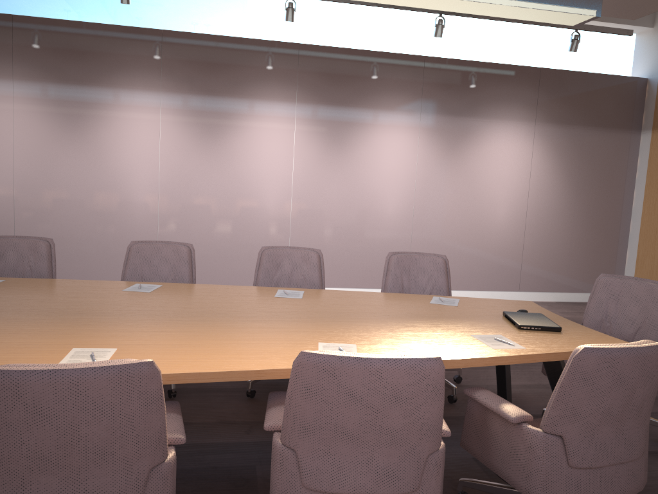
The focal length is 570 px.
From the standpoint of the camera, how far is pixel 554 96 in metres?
7.36

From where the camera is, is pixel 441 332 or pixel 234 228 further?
pixel 234 228

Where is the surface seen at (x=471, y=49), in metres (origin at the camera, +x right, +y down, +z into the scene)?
(1.85, -2.57, 7.42)

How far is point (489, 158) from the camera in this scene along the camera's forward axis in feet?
24.0

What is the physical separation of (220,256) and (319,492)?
5207 millimetres

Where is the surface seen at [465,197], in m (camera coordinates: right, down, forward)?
(1.75, -0.64, 7.32)

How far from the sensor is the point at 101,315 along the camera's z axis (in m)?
2.81

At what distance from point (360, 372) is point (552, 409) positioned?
0.83 metres

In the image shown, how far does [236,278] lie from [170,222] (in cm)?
102

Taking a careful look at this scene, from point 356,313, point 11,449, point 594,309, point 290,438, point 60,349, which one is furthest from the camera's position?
point 594,309

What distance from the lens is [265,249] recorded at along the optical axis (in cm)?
427

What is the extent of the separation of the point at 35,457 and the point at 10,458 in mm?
62

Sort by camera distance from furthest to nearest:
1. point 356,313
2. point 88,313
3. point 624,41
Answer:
point 624,41 → point 356,313 → point 88,313

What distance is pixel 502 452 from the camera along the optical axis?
2.28m

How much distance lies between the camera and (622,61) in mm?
7824

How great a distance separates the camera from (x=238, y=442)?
10.4 feet

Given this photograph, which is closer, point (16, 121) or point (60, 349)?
point (60, 349)

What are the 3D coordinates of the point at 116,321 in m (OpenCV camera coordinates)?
(-1.01, 0.36, 2.71)

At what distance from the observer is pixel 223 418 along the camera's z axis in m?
3.47

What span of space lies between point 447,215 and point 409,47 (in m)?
2.20

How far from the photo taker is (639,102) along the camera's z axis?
7583 millimetres

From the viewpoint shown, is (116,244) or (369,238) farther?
(369,238)

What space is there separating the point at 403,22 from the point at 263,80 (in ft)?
6.58
